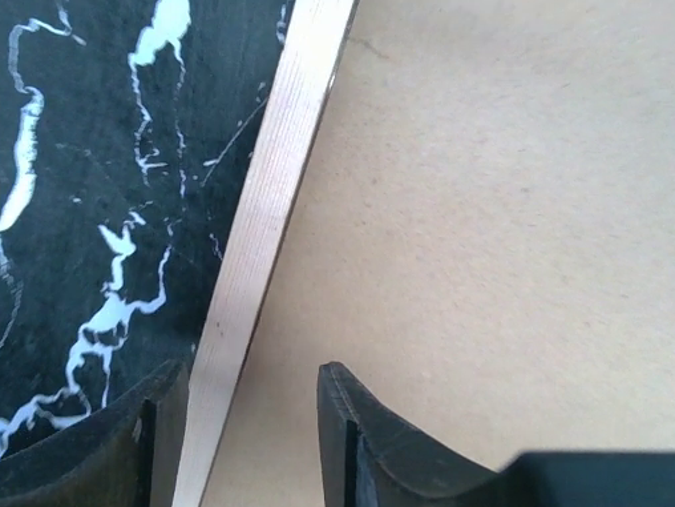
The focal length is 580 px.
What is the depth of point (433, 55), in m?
0.163
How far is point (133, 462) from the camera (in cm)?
9.4
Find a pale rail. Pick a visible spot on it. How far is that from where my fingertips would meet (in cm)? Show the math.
Where the fingertips would meet: pixel (248, 375), depth ≈ 14.9 cm
Pale rail: pixel (273, 208), depth ≈ 16.8 cm
Forward = object depth − fingertip depth = 16.8 − 14.9 = 1.9 cm
Right of the fingertips ≈ 0.6 cm
Down from the fingertips ≈ -4.6 cm
Distance = √(forward² + right² + down²) = √(1.9² + 0.6² + (-4.6)²) = 5.0 cm
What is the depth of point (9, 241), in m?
0.196
